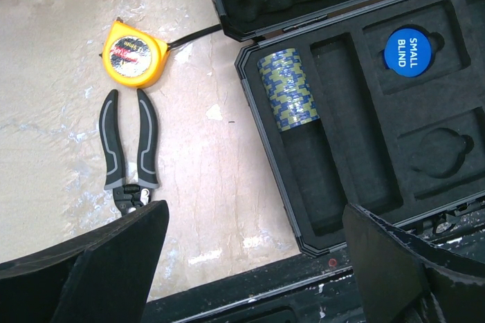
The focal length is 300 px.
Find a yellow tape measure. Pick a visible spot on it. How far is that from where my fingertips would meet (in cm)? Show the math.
Where the fingertips would meet: pixel (255, 207), depth ≈ 14.8 cm
Yellow tape measure: pixel (135, 54), depth ≈ 29.5 cm
Forward = object depth − fingertip depth = 29.5 − 14.8 = 14.7 cm
Right of the fingertips ≈ -12.7 cm
Down from the fingertips ≈ -12.7 cm
Total distance = √(forward² + right² + down²) = √(14.7² + (-12.7)² + (-12.7)²) = 23.2 cm
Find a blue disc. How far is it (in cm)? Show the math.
Pixel: (407, 50)
Opposite edges: (401, 75), (416, 30)
Size in the image = √((416 − 401)² + (75 − 30)²) = 47 px
Physical size ≈ 4.7 cm
Distance from the camera = focal length × physical size / size in the image = 300 × 4.7 / 47 = 30.0 cm
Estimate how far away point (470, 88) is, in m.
0.28
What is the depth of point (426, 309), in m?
0.07
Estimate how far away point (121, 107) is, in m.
0.32
